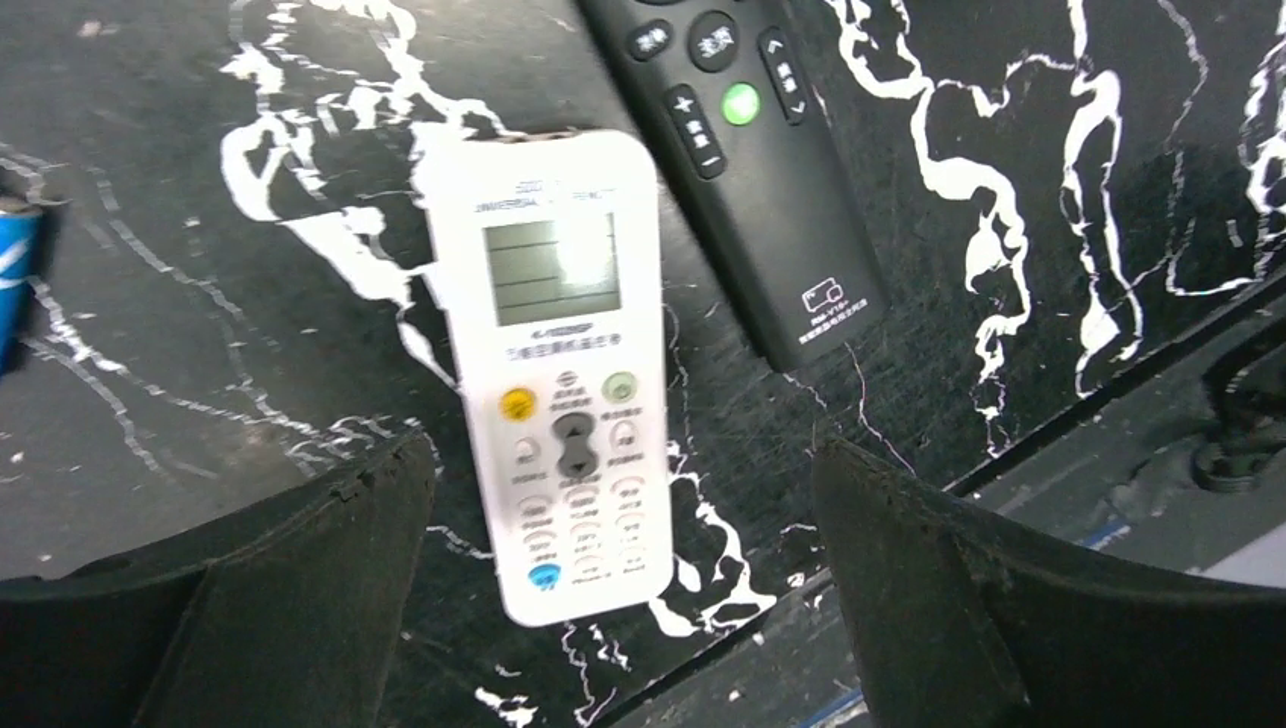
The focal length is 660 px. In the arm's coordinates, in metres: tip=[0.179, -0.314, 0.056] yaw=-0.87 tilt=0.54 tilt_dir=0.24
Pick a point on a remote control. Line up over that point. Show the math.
Remote control: at (702, 61)
Spot straight below the gripper: (605, 418)
Gap right in the image ~ 0.024 m
Gap up in the image ~ 0.082 m
Image right, in the arm's axes = (cos(yaw), sin(yaw)) = (cos(-0.87), sin(-0.87)) = (0.645, -0.764)
Image up, in the arm's axes = (-sin(yaw), cos(yaw)) = (0.764, 0.645)
Move = gap right * image right + gap up * image up = 0.024 * (0.645, -0.764) + 0.082 * (0.764, 0.645) = (0.078, 0.035) m
Goal = tip + move = (0.179, -0.314) + (0.078, 0.035) = (0.257, -0.279) m
Length of the move = sqrt(0.078**2 + 0.035**2) = 0.085 m
Lined up before the move (within 0.02 m)? 0.085 >= 0.02, so no
